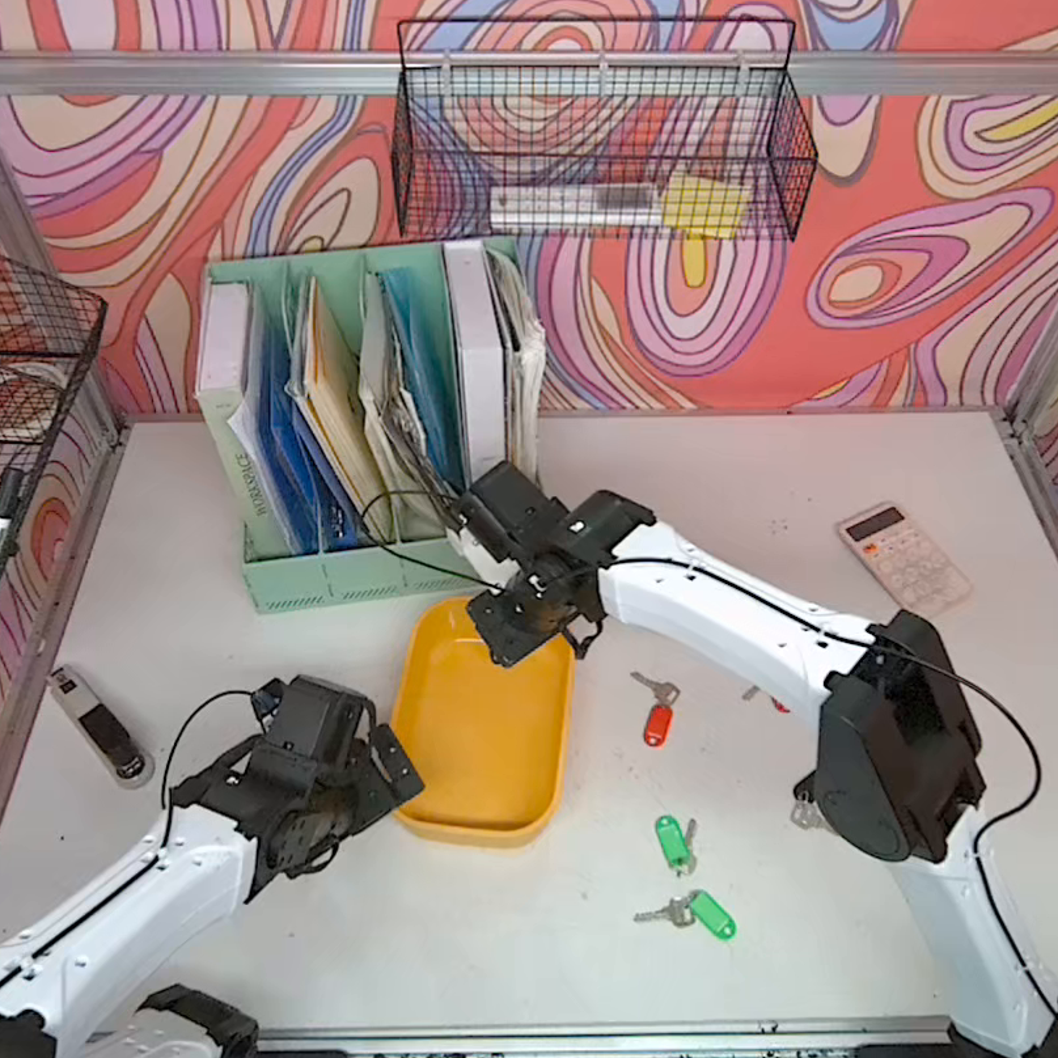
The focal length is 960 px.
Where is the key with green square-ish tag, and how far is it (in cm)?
(698, 906), 84.7 cm
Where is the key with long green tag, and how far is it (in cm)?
(677, 841), 88.9 cm
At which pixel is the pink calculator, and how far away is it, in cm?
(892, 537), 108.8 cm
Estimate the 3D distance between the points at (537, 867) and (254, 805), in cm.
35.0
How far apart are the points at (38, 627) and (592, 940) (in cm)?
70.4
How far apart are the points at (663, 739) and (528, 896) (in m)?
0.199
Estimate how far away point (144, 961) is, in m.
0.515
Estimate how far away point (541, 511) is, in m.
0.737
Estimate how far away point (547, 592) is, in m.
0.687
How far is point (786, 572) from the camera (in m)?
1.095
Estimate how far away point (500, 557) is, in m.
0.752
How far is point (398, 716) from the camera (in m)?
0.898
